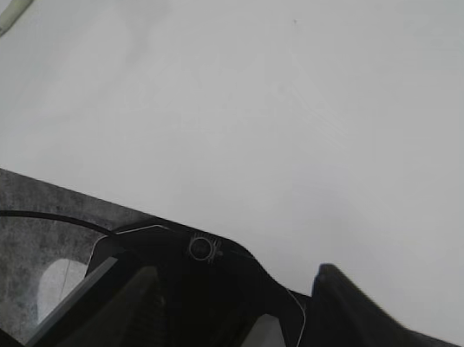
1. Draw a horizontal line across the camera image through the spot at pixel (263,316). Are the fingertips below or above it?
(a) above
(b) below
a
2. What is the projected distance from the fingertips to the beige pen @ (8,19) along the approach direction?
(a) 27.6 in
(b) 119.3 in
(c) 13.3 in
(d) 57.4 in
c
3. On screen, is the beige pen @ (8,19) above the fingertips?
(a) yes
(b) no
a
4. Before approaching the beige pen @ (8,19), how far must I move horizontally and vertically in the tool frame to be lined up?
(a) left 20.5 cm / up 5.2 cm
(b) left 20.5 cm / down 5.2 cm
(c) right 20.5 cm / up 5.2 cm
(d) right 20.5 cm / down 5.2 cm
a
